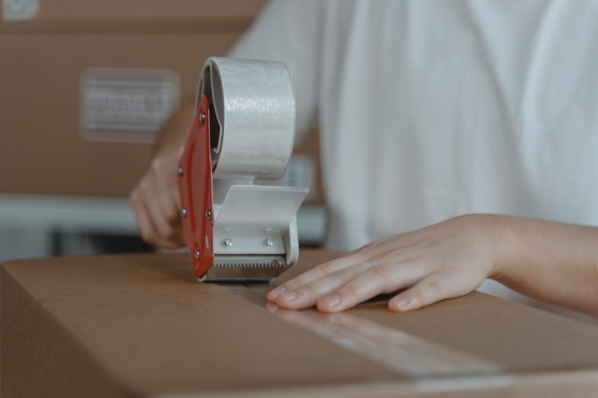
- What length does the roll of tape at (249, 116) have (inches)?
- 3.1 inches
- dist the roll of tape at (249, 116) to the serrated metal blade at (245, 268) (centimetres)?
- 11.8 centimetres
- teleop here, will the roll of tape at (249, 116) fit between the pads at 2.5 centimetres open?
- no
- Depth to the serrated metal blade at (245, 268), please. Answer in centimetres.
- 84.5 centimetres
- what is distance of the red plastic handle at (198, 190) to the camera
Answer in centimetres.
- 86.0 centimetres
